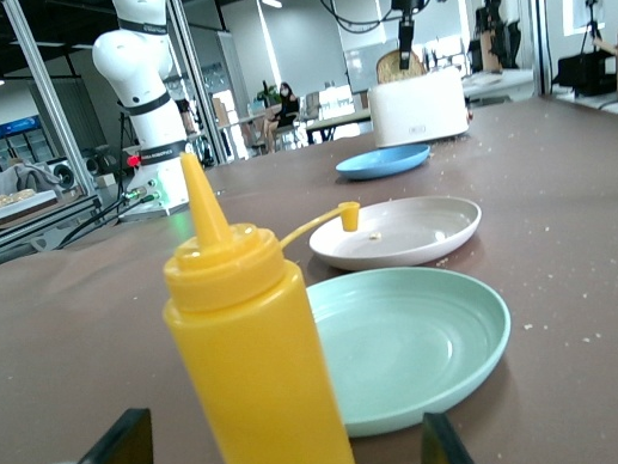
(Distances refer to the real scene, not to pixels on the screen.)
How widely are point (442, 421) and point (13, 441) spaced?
13.76 inches

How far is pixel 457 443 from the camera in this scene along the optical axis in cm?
12.2

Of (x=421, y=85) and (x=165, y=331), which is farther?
(x=421, y=85)

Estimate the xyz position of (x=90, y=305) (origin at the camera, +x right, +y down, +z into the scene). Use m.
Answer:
(-0.283, 0.096, 0.601)

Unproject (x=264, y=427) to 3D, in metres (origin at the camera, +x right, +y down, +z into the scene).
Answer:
(-0.014, 0.063, 0.146)

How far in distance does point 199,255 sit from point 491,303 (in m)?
0.25

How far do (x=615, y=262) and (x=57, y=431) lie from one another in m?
0.46

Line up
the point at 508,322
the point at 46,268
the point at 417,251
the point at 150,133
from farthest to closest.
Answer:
the point at 150,133, the point at 46,268, the point at 417,251, the point at 508,322

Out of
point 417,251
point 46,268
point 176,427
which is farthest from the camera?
point 46,268

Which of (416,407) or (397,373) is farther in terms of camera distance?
(397,373)

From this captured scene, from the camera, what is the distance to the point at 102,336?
1.619ft

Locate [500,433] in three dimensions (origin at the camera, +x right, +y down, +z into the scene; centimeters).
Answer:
(10.2, 10.7, 23.7)

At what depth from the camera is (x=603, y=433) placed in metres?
0.22

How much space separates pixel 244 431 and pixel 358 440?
13.1 cm

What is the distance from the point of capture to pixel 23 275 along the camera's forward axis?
834mm

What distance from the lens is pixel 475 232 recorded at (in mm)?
517

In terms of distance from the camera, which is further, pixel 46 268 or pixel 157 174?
pixel 157 174

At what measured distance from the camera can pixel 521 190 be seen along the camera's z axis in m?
0.62

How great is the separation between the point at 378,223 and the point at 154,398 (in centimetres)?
35.4

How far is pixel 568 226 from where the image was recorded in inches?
18.59

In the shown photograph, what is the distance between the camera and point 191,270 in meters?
0.14

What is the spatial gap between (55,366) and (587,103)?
4.212 ft

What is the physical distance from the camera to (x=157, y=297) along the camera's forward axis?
57.1 centimetres
